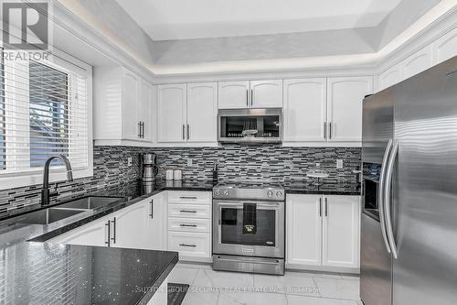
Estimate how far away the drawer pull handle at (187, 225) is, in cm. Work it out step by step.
Edges: (179, 225), (197, 225)
Physical span ~ 20.6 cm
Apparent span = 197 - 179 = 18 px
Focal length ~ 250 px
Distance = focal length * physical span / apparent span = 250 * 20.6 / 18 = 286.1 cm
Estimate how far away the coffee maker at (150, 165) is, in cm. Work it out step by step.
Edges: (149, 152), (149, 181)
Physical span ~ 39.2 cm
Apparent span = 181 - 152 = 29 px
Distance = focal length * physical span / apparent span = 250 * 39.2 / 29 = 337.9 cm
